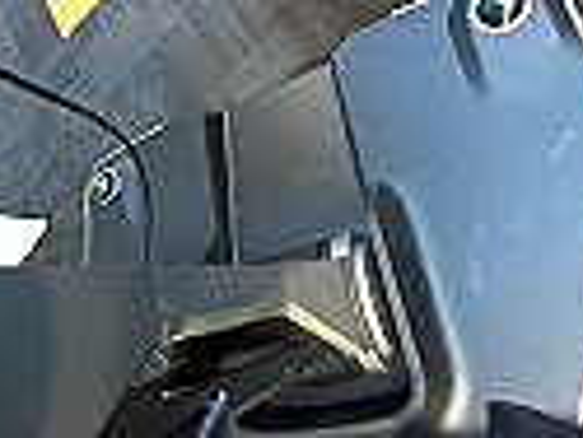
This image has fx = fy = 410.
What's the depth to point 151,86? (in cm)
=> Approximately 93.9 centimetres
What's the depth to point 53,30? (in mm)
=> Approximately 1079 millimetres
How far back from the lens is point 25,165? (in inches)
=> Approximately 42.7 inches
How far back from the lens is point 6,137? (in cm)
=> Approximately 112.5 centimetres
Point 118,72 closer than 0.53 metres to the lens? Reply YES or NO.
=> NO
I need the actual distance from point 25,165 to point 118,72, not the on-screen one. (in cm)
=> Approximately 38.0 centimetres
